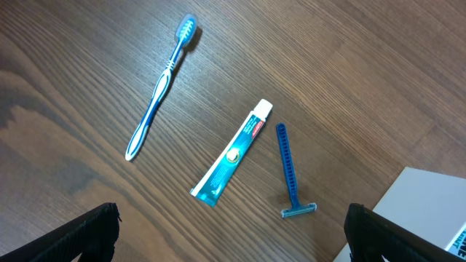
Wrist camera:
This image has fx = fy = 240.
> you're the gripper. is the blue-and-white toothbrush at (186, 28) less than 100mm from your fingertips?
no
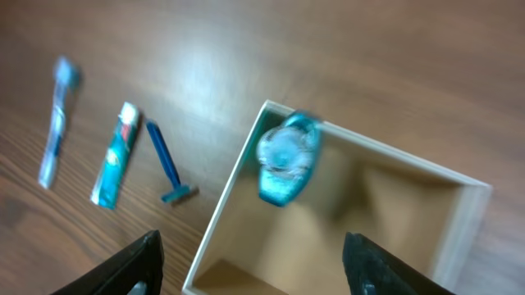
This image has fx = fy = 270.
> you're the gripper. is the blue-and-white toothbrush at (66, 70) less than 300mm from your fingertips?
no
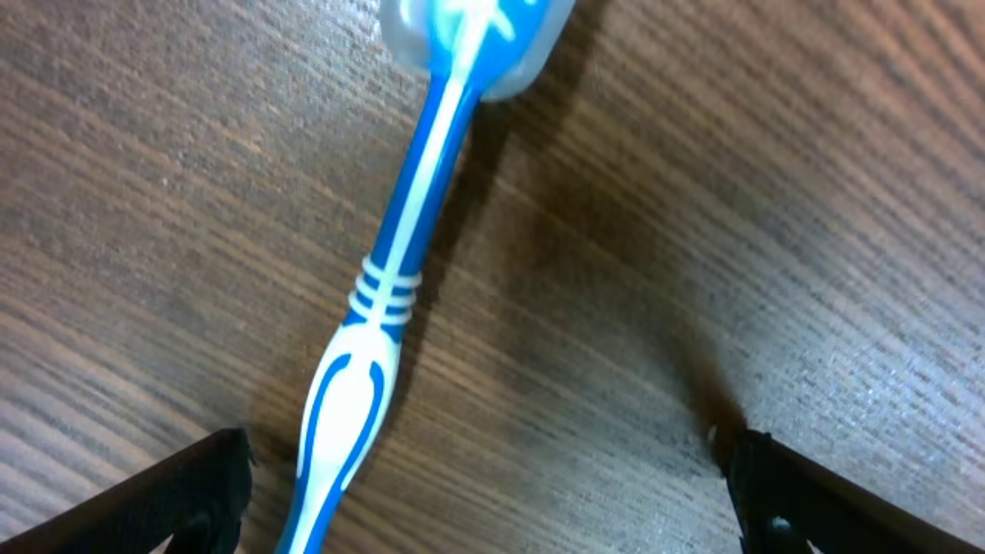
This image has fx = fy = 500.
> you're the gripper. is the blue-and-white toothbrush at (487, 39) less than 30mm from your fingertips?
no
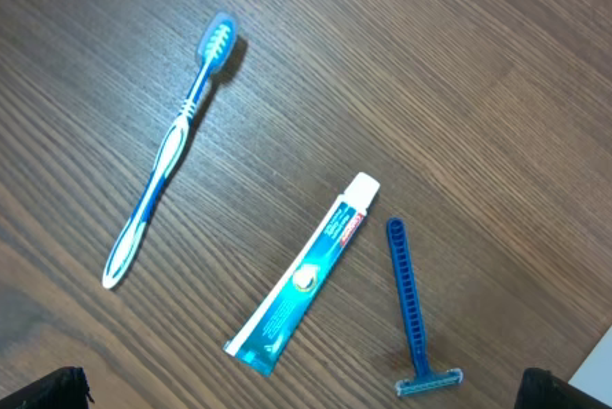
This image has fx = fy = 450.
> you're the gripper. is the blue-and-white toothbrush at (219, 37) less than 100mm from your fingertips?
no
